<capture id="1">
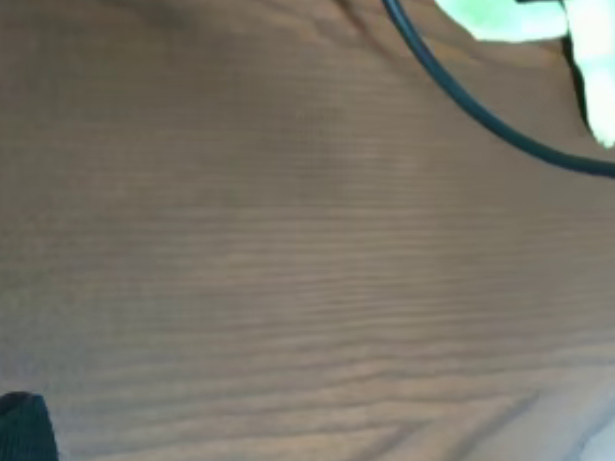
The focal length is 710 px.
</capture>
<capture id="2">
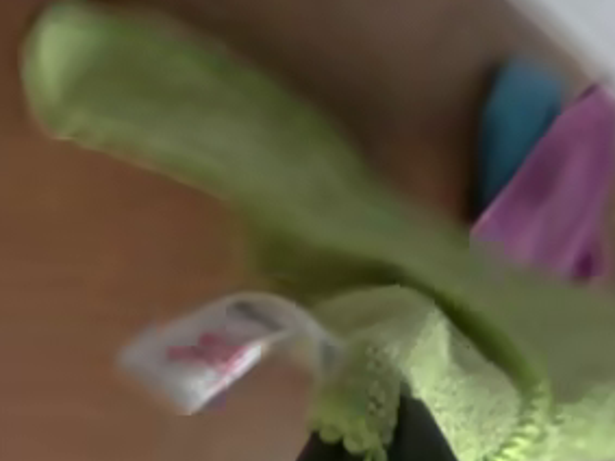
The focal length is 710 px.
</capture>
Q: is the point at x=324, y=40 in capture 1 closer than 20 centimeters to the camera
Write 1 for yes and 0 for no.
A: 0
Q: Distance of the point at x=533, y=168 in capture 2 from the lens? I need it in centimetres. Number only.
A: 53.2
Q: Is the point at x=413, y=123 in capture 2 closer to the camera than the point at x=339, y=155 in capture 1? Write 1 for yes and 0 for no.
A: 0
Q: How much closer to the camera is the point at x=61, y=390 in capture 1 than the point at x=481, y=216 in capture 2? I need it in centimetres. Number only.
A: 28.4
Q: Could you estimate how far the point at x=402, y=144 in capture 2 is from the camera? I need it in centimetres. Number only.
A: 46.5
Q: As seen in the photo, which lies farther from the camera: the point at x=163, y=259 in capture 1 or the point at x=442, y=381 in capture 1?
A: point at x=442, y=381 in capture 1
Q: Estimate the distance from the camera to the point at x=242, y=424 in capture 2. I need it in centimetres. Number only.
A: 35.6
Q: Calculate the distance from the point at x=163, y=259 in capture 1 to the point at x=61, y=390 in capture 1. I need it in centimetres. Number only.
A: 6.0
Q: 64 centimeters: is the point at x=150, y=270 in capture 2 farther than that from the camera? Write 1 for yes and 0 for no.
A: 0
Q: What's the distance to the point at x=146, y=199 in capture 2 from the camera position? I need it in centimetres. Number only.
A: 30.5
